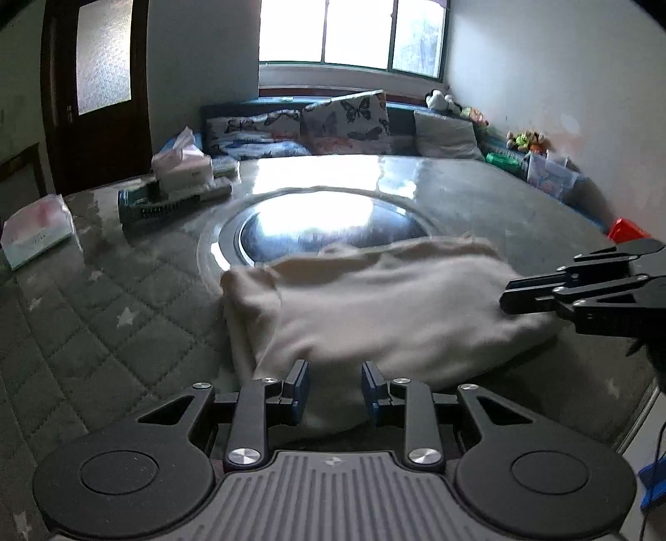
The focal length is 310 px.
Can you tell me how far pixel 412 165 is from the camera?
63.5 cm

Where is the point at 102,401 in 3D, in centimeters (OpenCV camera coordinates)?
(-15.9, 7.5, 15.6)

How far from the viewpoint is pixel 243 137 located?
166.5 cm

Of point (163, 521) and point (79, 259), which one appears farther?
point (79, 259)

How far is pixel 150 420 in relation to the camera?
7.1 cm

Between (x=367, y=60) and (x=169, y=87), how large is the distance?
1.965 meters

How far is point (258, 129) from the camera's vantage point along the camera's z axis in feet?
5.595

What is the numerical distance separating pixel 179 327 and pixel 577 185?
2.392 meters

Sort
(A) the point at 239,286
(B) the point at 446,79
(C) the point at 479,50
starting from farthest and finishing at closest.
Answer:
(B) the point at 446,79, (C) the point at 479,50, (A) the point at 239,286

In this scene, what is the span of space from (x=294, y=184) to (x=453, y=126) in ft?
7.390

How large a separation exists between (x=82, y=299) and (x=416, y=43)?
365.4 centimetres

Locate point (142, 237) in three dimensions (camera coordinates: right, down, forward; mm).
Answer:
(-240, -68, 325)

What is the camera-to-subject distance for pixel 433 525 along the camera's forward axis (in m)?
0.038

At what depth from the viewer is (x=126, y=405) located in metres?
0.159

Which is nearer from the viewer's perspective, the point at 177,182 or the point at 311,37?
the point at 177,182

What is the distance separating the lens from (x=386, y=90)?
2.546 metres

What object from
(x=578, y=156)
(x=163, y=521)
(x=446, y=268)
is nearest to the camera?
(x=163, y=521)

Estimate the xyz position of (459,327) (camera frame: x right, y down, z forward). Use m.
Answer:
(0.089, 0.025, 0.209)

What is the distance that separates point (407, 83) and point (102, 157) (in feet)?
9.492

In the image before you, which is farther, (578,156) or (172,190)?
(578,156)

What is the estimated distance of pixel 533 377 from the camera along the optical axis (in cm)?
19.7

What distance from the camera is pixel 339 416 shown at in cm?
16.1

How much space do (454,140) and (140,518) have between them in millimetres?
2633
